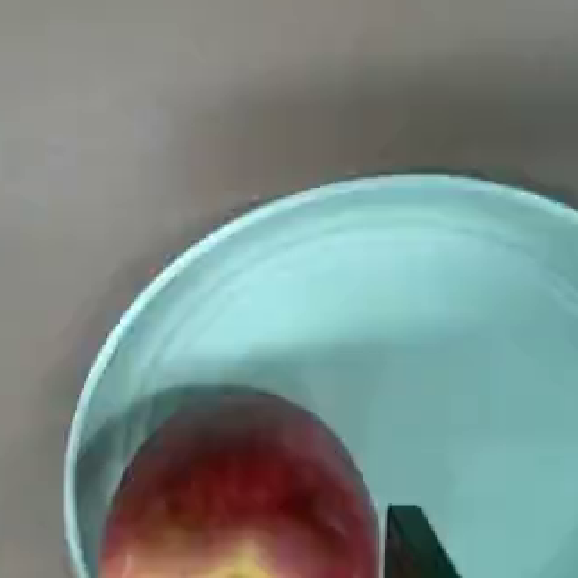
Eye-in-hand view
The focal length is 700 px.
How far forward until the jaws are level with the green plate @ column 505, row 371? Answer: about 6.6 cm
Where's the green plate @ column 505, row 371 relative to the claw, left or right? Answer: right
